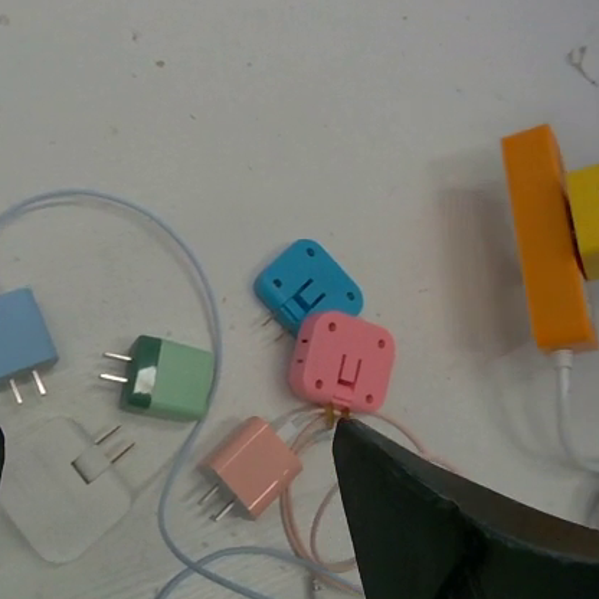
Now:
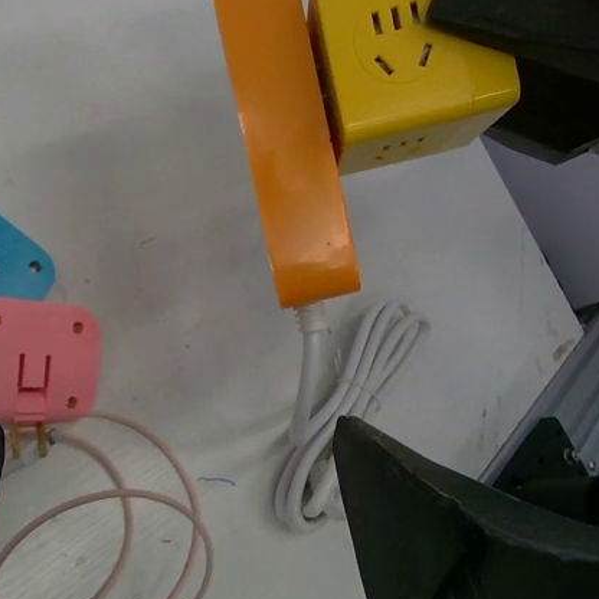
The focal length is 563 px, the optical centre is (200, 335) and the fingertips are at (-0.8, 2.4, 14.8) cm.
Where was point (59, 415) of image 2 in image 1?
[360, 406]
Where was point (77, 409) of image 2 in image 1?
[371, 405]
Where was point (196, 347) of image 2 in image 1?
[453, 379]
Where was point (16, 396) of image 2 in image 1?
[335, 385]
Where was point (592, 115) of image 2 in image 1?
out of view
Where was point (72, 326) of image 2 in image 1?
[378, 341]
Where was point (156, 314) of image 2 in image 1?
[426, 348]
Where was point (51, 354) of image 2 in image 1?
[361, 359]
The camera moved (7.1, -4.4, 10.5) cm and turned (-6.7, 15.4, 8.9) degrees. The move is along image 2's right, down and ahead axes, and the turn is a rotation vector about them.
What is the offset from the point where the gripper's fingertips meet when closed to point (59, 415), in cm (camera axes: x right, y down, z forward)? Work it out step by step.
Match in image 1: (360, 406)
Lens distortion: small
Corrected for the turn = (360, 406) rotated by (6.7, -15.4, -8.9) degrees = (208, 325)
Shift in x = 208 - 59 = 149 px
Pixels from centre = 208 - 200 = 8 px
Depth = (focal length * move right - pixels from centre * move ahead) / shift = (563 * 7.1 - 8 * 10.5) / 149 = (3997.3 - 84) / 149 = 3913.3 / 149 = 26.3 cm
Right of the camera = (x - centre x) * depth / focal length = (59 - 200) * 26.3 / 563 = -6.6 cm
Down from the camera = (y - centre y) * depth / focal length = (415 - 335) * 26.3 / 563 = 3.7 cm
Offset = (right, down, depth) - fingertips = (-6.6, 3.7, 26.3) - (-0.8, 2.4, 14.8) = (-5.8, 1.3, 11.5) cm
Would the fingertips close on that exact spot? no
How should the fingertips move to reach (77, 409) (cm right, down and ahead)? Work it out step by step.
Match in image 1: (371, 405)
Lens distortion: small
Corrected for the turn = (371, 405) rotated by (6.7, -15.4, -8.9) degrees = (218, 323)
Shift in x = 218 - 77 = 141 px
Pixels from centre = 218 - 200 = 18 px
Depth = (focal length * move right - pixels from centre * move ahead) / shift = (563 * 7.1 - 18 * 10.5) / 141 = (3997.3 - 189) / 141 = 3808.3 / 141 = 27.0 cm
Right of the camera = (x - centre x) * depth / focal length = (77 - 200) * 27.0 / 563 = -5.9 cm
Down from the camera = (y - centre y) * depth / focal length = (409 - 335) * 27.0 / 563 = 3.5 cm
Offset = (right, down, depth) - fingertips = (-5.9, 3.5, 27.0) - (-0.8, 2.4, 14.8) = (-5.1, 1.1, 12.2) cm
Would the fingertips close on that exact spot? no
